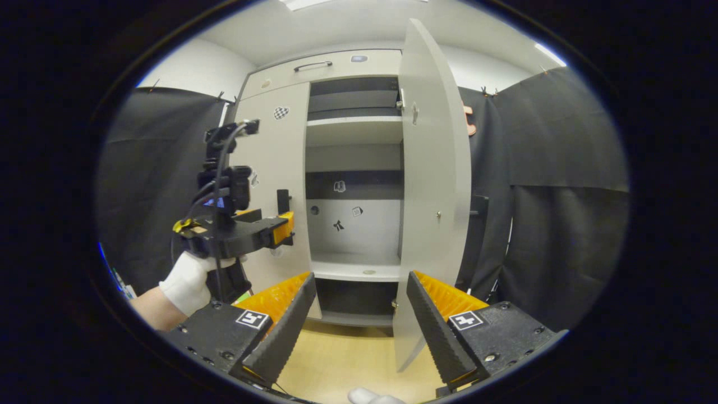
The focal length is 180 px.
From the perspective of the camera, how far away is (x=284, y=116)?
15.01 inches

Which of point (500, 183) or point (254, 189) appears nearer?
point (254, 189)

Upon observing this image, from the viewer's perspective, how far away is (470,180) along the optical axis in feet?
0.43

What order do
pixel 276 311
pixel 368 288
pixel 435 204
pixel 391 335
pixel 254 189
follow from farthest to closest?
1. pixel 368 288
2. pixel 391 335
3. pixel 254 189
4. pixel 435 204
5. pixel 276 311

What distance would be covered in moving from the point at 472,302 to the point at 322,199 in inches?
27.92

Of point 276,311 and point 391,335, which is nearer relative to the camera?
point 276,311

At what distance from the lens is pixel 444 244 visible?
0.16 m

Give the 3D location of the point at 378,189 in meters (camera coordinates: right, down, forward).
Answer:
(0.074, -0.075, 0.716)

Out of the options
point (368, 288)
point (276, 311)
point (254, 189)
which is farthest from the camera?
point (368, 288)

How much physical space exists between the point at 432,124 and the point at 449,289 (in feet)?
0.62

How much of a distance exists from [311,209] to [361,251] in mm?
303

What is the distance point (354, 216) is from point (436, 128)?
0.60 metres

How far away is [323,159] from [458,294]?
2.309ft

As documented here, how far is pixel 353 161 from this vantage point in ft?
2.28

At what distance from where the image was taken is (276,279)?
0.46m

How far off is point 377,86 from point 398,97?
11.6 cm

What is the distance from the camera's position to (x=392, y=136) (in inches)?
20.13

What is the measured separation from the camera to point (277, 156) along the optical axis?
39.3 cm

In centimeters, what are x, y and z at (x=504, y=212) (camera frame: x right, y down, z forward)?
(85.8, 4.1, 82.7)

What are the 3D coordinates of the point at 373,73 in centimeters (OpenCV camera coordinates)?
(3.4, -39.6, 35.1)

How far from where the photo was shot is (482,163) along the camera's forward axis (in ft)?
2.71

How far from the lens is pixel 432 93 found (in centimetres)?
15.4

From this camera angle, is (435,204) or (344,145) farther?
(344,145)
